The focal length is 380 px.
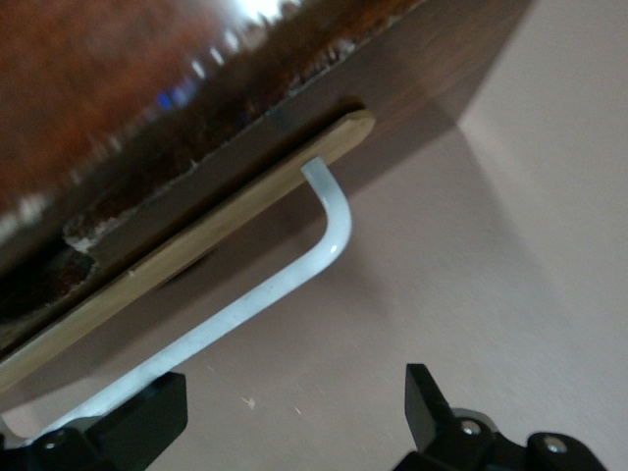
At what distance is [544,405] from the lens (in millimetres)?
241

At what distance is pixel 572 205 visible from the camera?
0.243m

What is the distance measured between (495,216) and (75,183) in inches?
9.57

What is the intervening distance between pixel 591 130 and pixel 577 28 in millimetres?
68

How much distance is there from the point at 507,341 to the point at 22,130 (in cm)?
26.6

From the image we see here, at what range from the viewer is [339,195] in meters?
0.119

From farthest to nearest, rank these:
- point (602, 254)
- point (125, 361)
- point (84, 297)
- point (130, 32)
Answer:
point (125, 361) → point (602, 254) → point (84, 297) → point (130, 32)

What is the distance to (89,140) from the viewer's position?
70 millimetres

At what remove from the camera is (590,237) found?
0.787 ft

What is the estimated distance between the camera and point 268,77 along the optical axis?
2.95 inches

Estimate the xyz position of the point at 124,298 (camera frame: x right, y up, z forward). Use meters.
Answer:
(-0.072, -0.022, 0.140)

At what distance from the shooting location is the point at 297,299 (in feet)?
0.900

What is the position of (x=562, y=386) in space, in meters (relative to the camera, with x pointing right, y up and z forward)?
(0.156, -0.093, 0.239)

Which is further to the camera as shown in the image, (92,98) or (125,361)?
(125,361)

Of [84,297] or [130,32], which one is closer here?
[130,32]

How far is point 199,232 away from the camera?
123 mm

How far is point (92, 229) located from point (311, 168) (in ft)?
0.206

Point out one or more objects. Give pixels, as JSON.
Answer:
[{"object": "white handle", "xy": [329, 210]}]
